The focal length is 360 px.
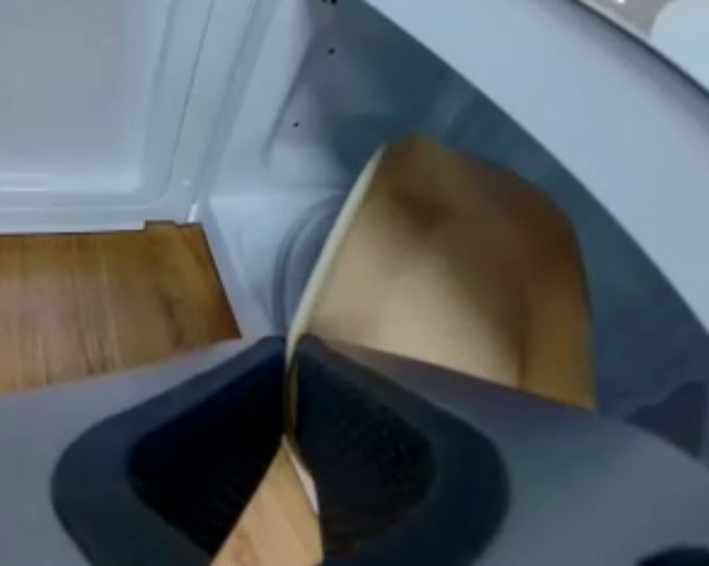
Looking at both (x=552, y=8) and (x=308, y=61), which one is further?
(x=308, y=61)

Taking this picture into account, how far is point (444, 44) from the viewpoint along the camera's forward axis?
9.7 cm

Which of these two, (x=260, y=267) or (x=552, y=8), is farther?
(x=260, y=267)

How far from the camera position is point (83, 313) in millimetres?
204

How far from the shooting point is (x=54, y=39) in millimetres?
107

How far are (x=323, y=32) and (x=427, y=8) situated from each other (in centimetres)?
10.9

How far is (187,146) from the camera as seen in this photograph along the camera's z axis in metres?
0.202

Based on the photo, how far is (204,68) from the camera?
159 mm

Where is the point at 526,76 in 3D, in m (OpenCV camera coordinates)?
(0.049, -0.051, 0.084)

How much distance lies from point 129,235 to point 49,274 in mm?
65

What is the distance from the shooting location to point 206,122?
192 millimetres

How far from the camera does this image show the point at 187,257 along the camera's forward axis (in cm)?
26.1

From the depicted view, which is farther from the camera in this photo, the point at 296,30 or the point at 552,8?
the point at 296,30

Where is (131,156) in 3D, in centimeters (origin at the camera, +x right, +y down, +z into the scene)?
(-14.0, -7.3, 19.1)

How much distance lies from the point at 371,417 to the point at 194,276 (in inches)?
8.45

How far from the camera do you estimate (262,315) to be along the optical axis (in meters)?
0.229

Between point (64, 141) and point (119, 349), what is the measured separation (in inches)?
5.33

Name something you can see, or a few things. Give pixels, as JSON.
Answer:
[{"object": "container", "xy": [468, 276]}]
